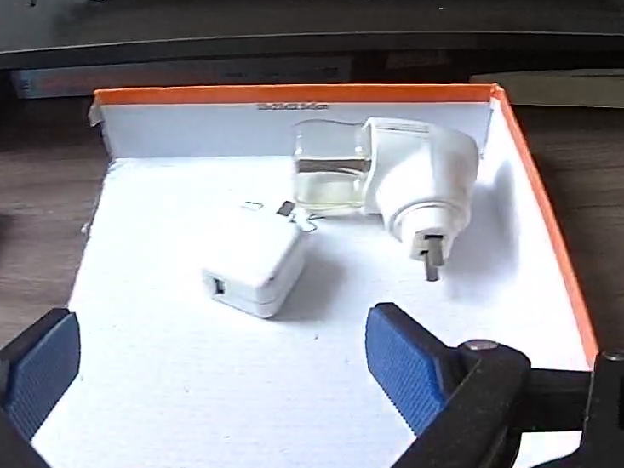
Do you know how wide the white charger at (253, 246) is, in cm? about 4.5 cm
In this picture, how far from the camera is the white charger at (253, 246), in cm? about 28.1 cm
